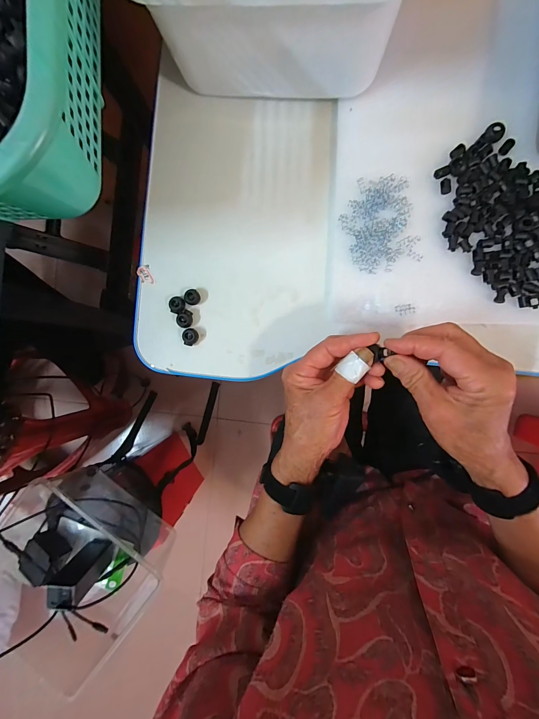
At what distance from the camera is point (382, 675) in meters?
0.196

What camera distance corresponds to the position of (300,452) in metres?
0.276

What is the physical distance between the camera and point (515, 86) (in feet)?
1.024

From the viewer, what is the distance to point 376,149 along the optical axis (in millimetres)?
320

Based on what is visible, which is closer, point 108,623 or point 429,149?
point 429,149

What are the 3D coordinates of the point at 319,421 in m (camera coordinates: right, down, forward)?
(0.045, 0.055, 0.265)

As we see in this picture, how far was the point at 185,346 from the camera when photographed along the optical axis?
0.343 m

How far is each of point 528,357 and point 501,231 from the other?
14.0 centimetres

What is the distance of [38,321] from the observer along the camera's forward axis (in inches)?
28.42

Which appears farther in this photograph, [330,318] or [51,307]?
[51,307]

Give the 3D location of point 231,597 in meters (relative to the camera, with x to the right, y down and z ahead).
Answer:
(-0.040, 0.246, 0.308)

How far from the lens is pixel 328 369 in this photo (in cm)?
28.8

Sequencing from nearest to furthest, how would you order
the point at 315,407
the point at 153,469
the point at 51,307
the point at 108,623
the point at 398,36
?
the point at 315,407, the point at 398,36, the point at 108,623, the point at 51,307, the point at 153,469

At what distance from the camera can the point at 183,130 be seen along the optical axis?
34.0 cm

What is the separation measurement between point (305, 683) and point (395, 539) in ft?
0.554

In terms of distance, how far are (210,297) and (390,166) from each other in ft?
0.790

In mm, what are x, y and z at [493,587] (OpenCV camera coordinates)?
(182, 185, 242)

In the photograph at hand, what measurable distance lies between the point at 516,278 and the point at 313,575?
35.7cm

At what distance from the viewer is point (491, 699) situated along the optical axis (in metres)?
0.177

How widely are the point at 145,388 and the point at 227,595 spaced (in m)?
0.803

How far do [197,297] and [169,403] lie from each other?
0.755 m

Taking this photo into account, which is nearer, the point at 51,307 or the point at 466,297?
the point at 466,297

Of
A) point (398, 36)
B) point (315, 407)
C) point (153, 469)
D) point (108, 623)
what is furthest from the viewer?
point (153, 469)
